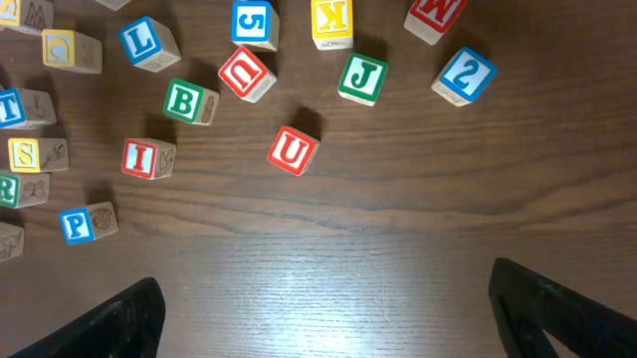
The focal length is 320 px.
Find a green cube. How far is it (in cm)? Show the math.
Pixel: (365, 70)
Edges: (355, 101), (369, 58)
Apparent span = sqrt((369 - 355)^2 + (101 - 58)^2) = 45 px
Physical span ≈ 3.3 cm
Depth = focal length * physical span / apparent span = 320 * 3.3 / 45 = 23.5 cm
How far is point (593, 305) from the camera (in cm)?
6.5
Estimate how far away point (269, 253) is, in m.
0.295
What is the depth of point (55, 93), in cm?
30.6
